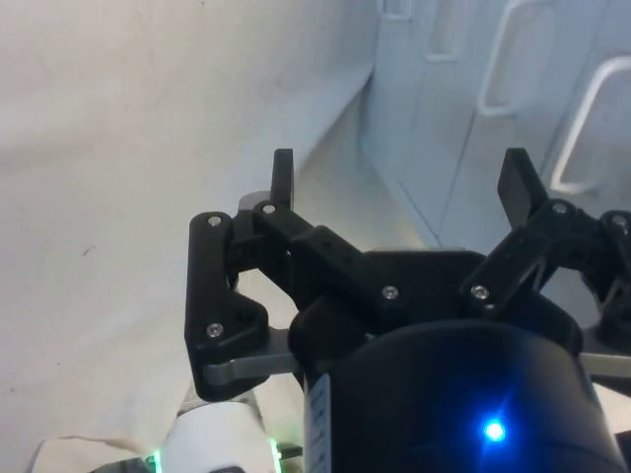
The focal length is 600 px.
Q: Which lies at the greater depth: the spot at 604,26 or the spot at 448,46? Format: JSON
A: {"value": "spot at 448,46"}
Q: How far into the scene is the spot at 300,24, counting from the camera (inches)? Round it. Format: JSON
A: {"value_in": 20}
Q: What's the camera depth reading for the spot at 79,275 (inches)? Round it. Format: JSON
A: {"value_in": 23}
